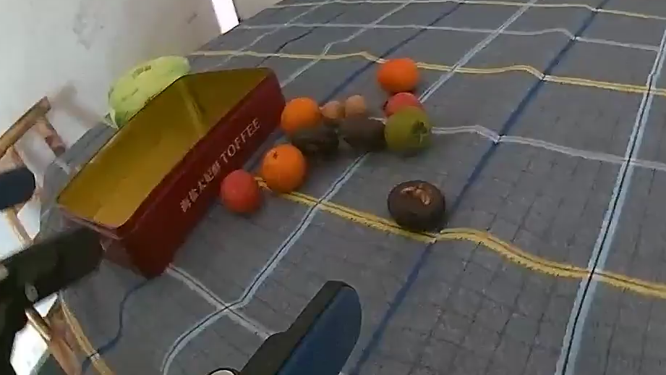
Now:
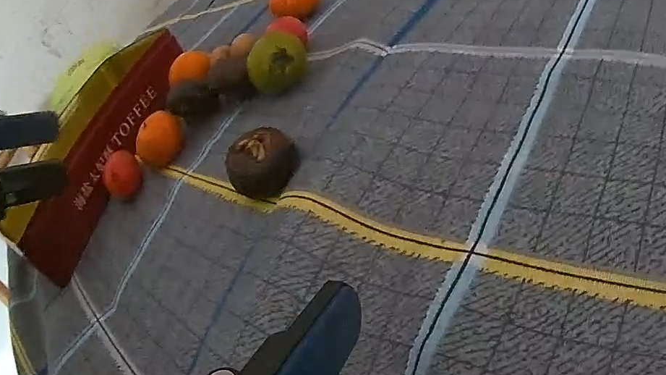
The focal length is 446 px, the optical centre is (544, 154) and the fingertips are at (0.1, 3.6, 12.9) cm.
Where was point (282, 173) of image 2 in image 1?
[440, 216]
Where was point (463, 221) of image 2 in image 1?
[583, 257]
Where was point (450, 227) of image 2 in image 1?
[576, 260]
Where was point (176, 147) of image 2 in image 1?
[301, 178]
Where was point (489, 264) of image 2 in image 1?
[605, 280]
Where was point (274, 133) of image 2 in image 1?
[431, 186]
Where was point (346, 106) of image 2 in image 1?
[478, 175]
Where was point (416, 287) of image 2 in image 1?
[561, 291]
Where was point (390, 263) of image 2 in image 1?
[539, 278]
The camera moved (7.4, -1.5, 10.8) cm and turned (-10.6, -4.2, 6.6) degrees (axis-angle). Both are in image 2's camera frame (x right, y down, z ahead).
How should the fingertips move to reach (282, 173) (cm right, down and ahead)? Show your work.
Match in image 1: (440, 216)
Lens distortion: too large to triangulate
Depth by eye ~ 17.6 cm
Right of the camera ~ -11.8 cm
Down from the camera ~ 0.9 cm
Offset = (right, down, depth) - fingertips = (-11.8, 0.9, 17.6) - (0.1, 3.6, 12.9) = (-11.9, -2.7, 4.7) cm
Between the fingers? no
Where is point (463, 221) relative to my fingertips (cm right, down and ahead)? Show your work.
Match in image 1: (583, 257)
Lens distortion: small
Without the rotation = (583, 257) rotated by (10.6, 4.2, -6.6) degrees = (622, 167)
Disparity in x = 622 - 463 = 159 px
Pixels from centre = 622 - 544 = 78 px
Depth = (focal length * move right - pixels from centre * move ahead) / disparity = (446 * 7.4 - 78 * 10.8) / 159 = (3300.4 - 842.4) / 159 = 2458 / 159 = 15.5 cm
Right of the camera = (x - centre x) * depth / focal length = (463 - 544) * 15.5 / 446 = -2.8 cm
Down from the camera = (y - centre y) * depth / focal length = (221 - 154) * 15.5 / 446 = 2.3 cm
Offset = (right, down, depth) - fingertips = (-2.8, 2.3, 15.5) - (0.1, 3.6, 12.9) = (-2.9, -1.3, 2.6) cm
Between the fingers? no
